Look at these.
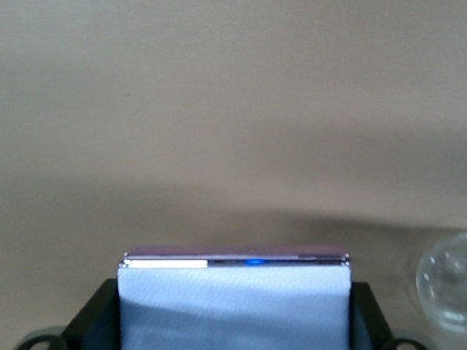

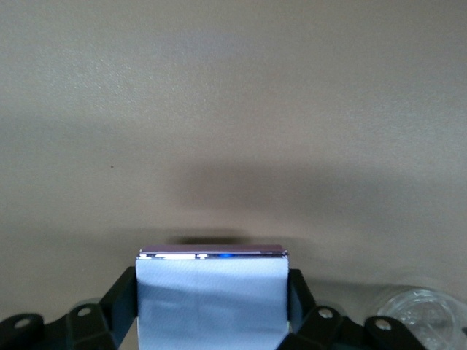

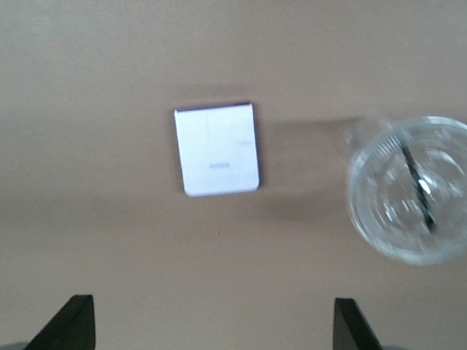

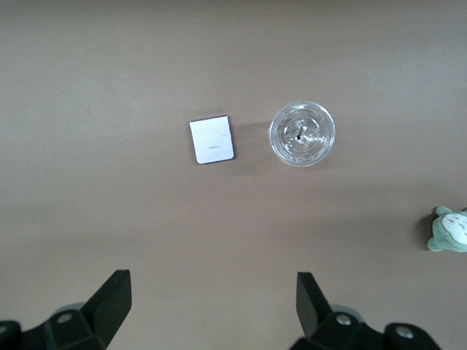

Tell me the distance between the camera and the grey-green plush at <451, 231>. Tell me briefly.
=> Close to 531 mm.
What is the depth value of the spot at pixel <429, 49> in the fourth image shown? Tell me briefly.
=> Close to 534 mm.
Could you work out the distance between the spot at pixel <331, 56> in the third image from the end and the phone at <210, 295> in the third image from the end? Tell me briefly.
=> It's about 144 mm.
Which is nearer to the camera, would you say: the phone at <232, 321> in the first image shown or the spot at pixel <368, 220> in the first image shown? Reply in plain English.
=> The phone at <232, 321> in the first image shown, by the look of it.
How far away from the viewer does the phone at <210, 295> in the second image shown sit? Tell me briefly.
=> The depth is 134 mm.
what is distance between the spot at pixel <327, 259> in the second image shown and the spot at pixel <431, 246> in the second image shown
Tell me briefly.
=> approx 67 mm
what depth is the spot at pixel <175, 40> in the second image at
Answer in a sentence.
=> The camera is 157 mm from the spot at pixel <175, 40> in the second image.
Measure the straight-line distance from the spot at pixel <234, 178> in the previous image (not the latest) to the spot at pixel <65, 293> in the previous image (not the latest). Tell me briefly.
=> Close to 236 mm.
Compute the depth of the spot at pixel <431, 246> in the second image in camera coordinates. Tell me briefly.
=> That's 178 mm.
